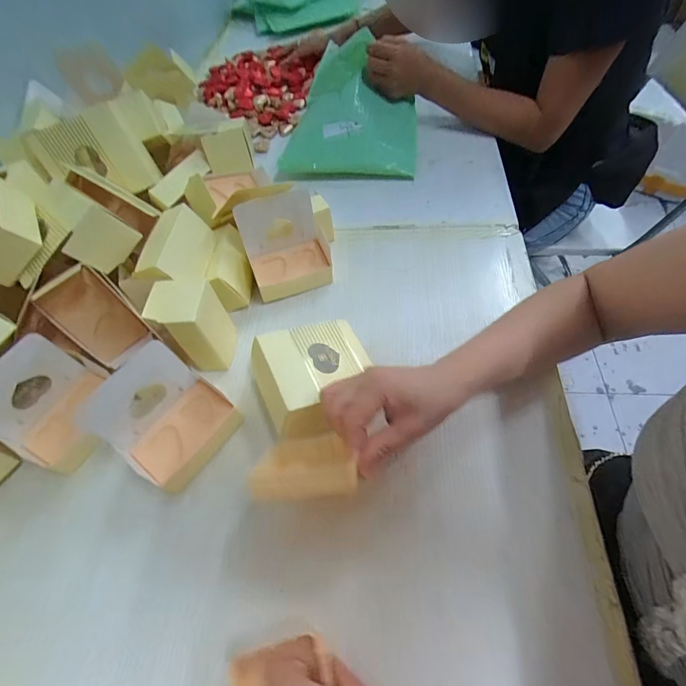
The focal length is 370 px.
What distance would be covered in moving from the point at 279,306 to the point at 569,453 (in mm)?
365

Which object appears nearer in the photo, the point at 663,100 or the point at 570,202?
the point at 570,202

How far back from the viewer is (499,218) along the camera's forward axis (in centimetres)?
53.2

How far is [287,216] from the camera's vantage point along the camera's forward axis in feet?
1.53

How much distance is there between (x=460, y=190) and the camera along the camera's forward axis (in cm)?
57.8

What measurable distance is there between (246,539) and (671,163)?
6.280 ft

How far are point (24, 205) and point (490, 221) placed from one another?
1.893ft

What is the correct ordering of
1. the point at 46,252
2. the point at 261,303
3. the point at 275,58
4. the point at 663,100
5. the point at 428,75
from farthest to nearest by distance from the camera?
1. the point at 663,100
2. the point at 275,58
3. the point at 428,75
4. the point at 261,303
5. the point at 46,252

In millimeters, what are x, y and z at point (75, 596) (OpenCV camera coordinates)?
(-240, 228, 330)

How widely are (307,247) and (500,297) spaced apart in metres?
0.26

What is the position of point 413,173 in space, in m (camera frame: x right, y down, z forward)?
(0.117, -0.282, 0.611)

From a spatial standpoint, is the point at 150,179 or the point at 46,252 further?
the point at 150,179

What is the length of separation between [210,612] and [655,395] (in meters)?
1.29

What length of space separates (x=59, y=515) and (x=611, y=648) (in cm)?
49.0

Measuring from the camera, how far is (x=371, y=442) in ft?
0.93

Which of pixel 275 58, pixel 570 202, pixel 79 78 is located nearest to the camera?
pixel 79 78

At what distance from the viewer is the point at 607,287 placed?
34.6cm

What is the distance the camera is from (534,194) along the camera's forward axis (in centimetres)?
76.8

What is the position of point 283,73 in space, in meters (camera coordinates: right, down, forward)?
(-0.141, -0.636, 0.867)

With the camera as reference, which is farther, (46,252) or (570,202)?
(570,202)

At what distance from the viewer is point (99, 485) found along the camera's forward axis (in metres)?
0.37

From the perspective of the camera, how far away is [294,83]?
87.3 cm

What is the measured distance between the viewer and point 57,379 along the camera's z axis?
1.299 ft
